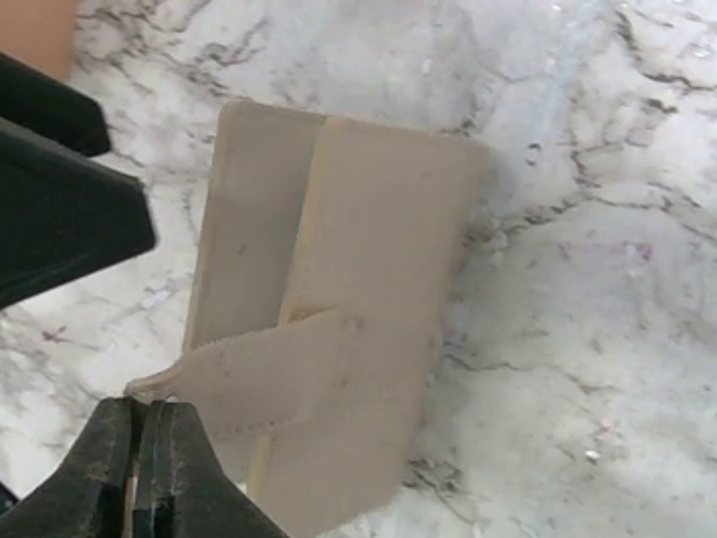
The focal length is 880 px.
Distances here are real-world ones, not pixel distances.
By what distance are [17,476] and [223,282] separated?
0.21 metres

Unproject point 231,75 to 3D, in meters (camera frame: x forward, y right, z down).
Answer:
(0.293, -0.043, -0.065)

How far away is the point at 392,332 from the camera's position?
23.1 cm

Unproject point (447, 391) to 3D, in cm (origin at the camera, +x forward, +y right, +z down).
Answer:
(25.9, 2.4, 3.5)

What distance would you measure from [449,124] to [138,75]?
0.12 meters

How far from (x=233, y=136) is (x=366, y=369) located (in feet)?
0.23

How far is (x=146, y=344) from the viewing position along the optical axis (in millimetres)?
314

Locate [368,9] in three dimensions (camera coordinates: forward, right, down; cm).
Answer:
(26.9, 0.2, -7.7)

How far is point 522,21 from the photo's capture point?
0.25 metres

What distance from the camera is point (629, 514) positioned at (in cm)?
23.7

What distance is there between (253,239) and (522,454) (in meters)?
0.10

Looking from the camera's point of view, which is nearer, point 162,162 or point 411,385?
point 411,385

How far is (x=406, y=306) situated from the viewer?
23.5 cm

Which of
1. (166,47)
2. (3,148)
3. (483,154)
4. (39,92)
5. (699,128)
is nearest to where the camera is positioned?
(3,148)

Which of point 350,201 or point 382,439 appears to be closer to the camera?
point 350,201

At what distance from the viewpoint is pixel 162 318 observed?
0.31m

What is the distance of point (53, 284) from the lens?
148 millimetres

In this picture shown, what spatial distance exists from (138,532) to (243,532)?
0.01m

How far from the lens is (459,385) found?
25.8 centimetres

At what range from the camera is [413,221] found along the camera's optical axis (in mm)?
222

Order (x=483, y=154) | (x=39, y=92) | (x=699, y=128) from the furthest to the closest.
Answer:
1. (x=483, y=154)
2. (x=699, y=128)
3. (x=39, y=92)

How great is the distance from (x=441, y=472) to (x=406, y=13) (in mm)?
133
